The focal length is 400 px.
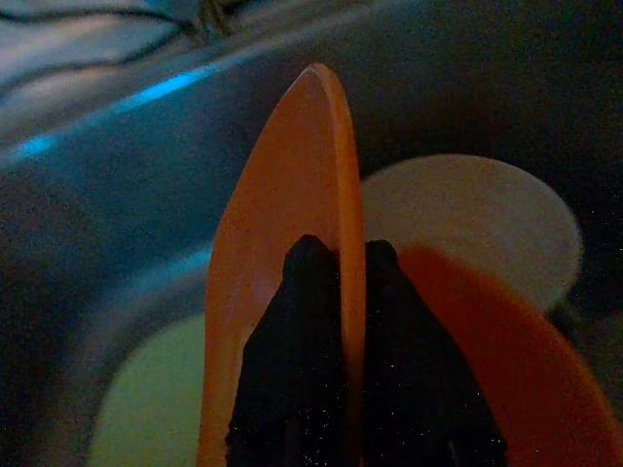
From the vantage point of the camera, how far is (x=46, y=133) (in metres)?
0.28

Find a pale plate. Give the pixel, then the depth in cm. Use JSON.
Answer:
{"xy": [478, 215], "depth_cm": 26.2}

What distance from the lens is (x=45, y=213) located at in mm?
292

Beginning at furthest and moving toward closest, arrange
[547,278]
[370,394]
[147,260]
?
[147,260] → [547,278] → [370,394]

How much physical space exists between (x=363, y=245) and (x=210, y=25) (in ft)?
0.97

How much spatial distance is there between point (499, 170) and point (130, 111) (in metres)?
0.27

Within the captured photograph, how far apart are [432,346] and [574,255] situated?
0.638 feet

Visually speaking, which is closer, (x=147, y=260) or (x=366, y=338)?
(x=366, y=338)

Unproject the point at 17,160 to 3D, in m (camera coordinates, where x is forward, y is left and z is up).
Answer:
(0.276, 0.206, 0.047)

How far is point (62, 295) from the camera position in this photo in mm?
312

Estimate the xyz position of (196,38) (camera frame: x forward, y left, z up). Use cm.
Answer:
(30.9, 8.8, 14.9)

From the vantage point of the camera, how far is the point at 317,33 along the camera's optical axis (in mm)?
269

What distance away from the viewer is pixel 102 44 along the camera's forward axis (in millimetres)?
321

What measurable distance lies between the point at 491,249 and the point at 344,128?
0.644ft

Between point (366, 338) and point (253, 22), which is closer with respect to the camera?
point (366, 338)

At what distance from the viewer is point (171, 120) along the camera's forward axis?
28.6 cm

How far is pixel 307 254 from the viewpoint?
3.24 inches

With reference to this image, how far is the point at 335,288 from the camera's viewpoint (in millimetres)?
74
